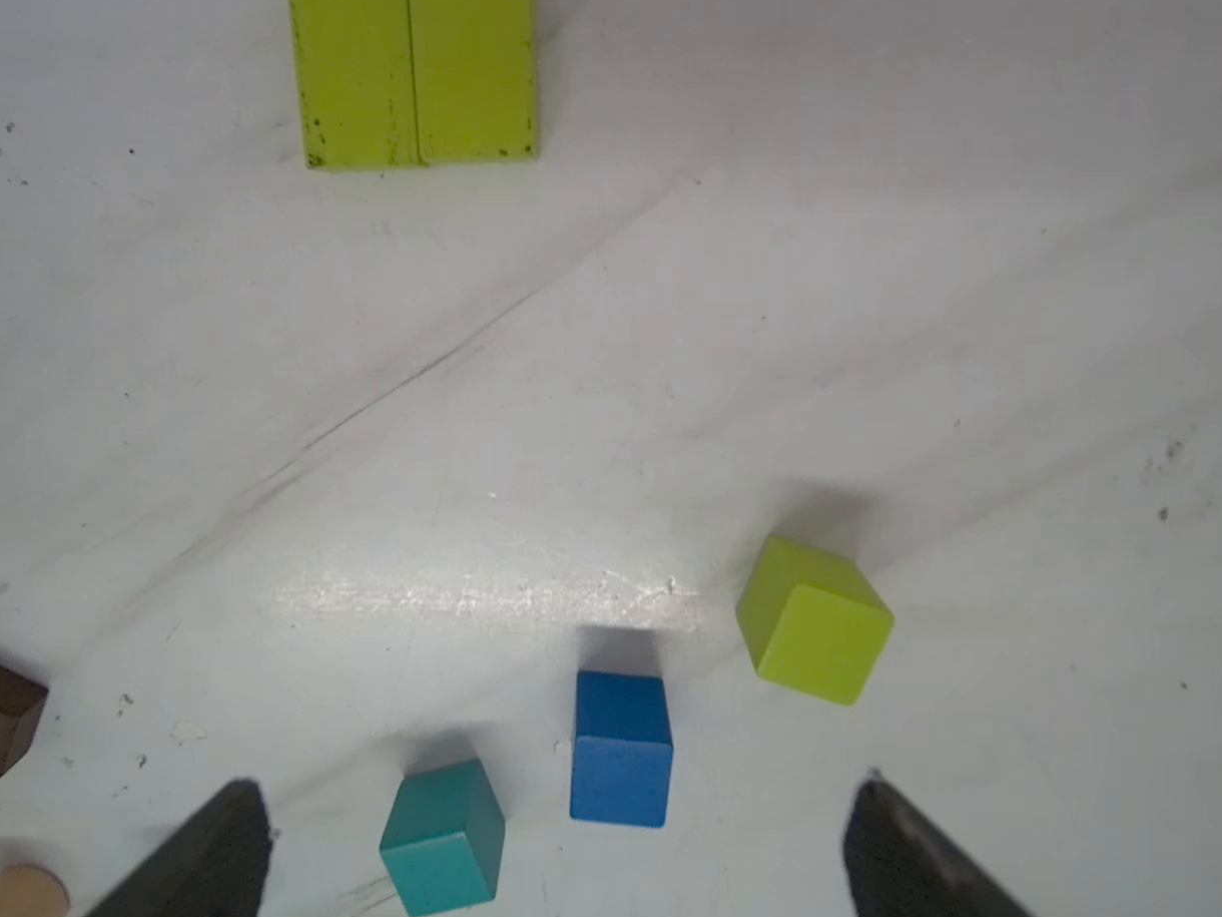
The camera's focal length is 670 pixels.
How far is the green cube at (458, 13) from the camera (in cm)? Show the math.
Actual size ~ 3.1 cm
Opposite edges: (408, 15), (534, 11)
Apparent size = sqrt((534 - 408)**2 + (15 - 11)**2) = 126 px
Distance from the camera = focal length * actual size / apparent size = 670 * 3.1 / 126 = 16.5 cm
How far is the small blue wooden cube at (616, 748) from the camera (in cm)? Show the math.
Actual size ~ 2.9 cm
Opposite edges: (574, 746), (672, 752)
Apparent size = sqrt((672 - 574)**2 + (752 - 746)**2) = 98 px
Distance from the camera = focal length * actual size / apparent size = 670 * 2.9 / 98 = 19.8 cm
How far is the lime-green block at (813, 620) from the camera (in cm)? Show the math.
Actual size ~ 4.0 cm
Opposite edges: (786, 685), (840, 556)
Apparent size = sqrt((840 - 786)**2 + (685 - 556)**2) = 140 px
Distance from the camera = focal length * actual size / apparent size = 670 * 4.0 / 140 = 19.1 cm
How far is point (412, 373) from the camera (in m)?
0.204
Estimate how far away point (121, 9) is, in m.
0.181
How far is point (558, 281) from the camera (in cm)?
19.4
